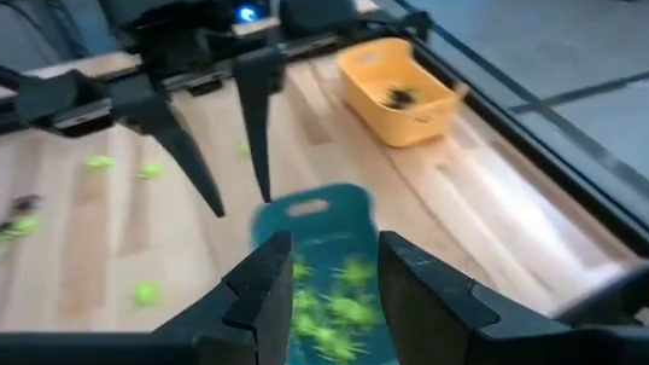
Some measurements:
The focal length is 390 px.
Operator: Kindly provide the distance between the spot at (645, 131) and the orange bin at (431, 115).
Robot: Approximately 1850 mm
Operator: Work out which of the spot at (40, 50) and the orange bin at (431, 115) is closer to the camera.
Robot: The orange bin at (431, 115)
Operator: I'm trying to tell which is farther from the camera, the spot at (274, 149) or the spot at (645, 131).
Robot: The spot at (645, 131)
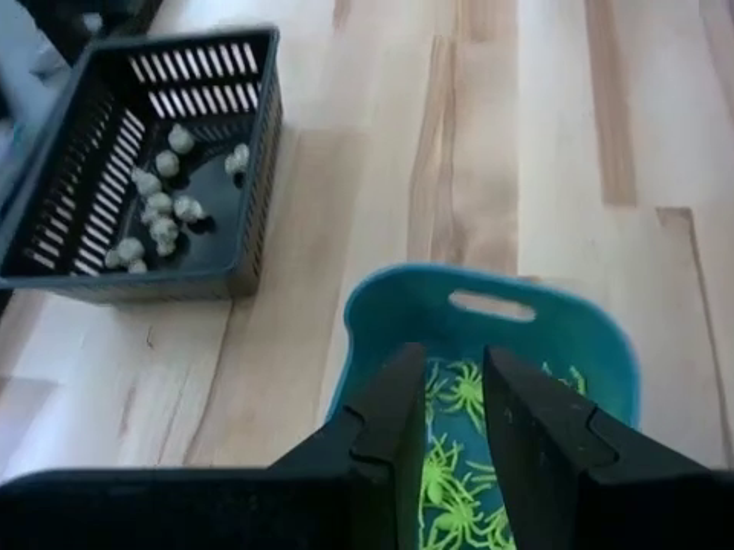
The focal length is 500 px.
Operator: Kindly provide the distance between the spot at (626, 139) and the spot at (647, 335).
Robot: Approximately 116 mm
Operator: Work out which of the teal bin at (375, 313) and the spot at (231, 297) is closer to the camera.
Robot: The teal bin at (375, 313)
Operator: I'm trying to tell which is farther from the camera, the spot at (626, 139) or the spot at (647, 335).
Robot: The spot at (626, 139)
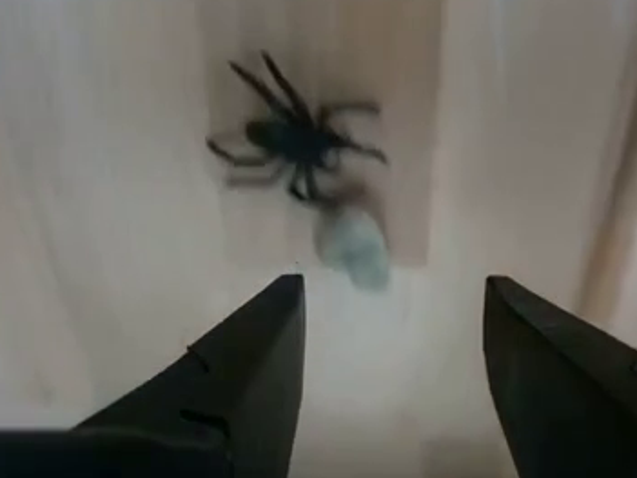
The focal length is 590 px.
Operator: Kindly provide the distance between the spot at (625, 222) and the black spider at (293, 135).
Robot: Approximately 69 mm
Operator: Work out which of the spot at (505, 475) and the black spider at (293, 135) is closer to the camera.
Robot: The black spider at (293, 135)
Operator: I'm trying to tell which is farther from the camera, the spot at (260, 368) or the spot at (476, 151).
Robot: The spot at (476, 151)
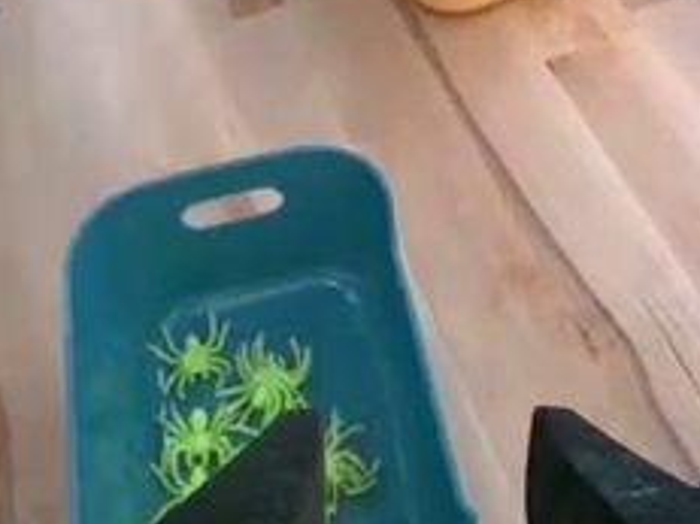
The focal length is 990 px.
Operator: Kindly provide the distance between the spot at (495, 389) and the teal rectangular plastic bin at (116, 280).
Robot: Approximately 130 mm
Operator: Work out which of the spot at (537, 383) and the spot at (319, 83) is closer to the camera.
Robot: The spot at (537, 383)
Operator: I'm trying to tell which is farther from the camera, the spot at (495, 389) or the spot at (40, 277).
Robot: The spot at (40, 277)
